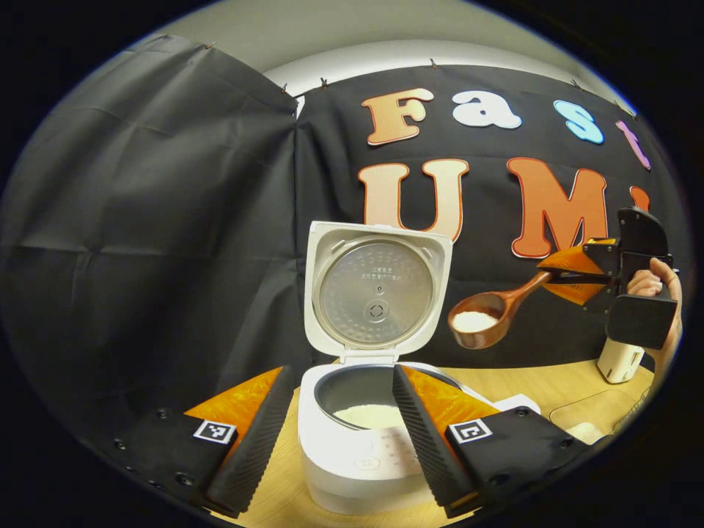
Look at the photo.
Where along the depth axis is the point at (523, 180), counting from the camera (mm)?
477mm
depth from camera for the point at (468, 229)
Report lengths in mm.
581mm
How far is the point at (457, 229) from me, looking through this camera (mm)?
594mm
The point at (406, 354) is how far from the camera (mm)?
705mm
